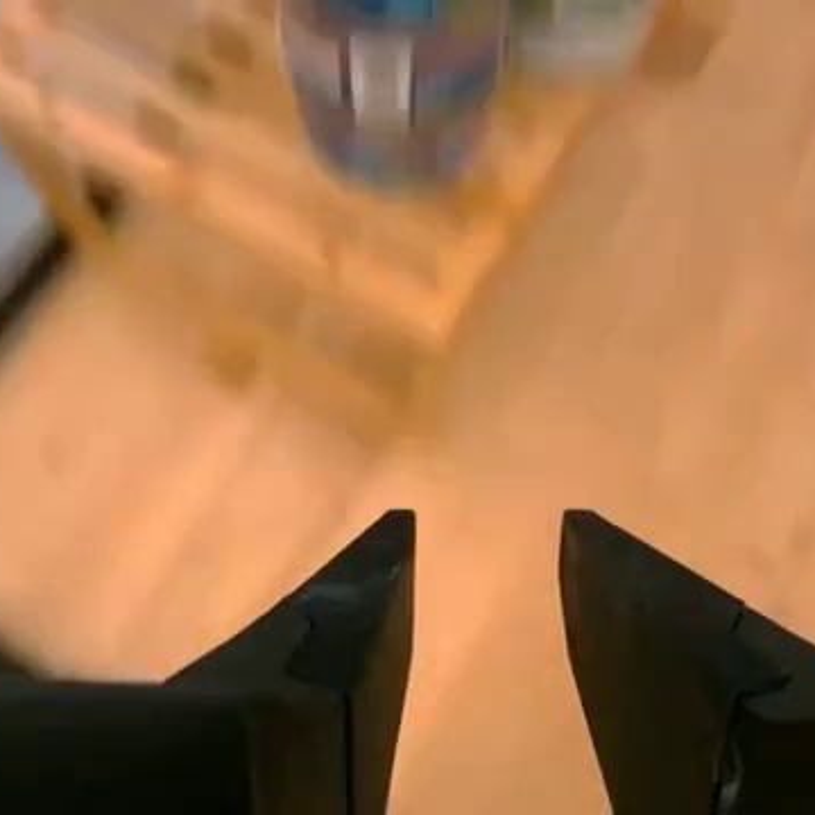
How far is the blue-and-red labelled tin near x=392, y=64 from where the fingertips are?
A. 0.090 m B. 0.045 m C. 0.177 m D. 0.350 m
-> C.
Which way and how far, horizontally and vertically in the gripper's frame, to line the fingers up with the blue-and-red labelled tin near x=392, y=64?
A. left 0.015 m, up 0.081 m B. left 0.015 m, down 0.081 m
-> A.
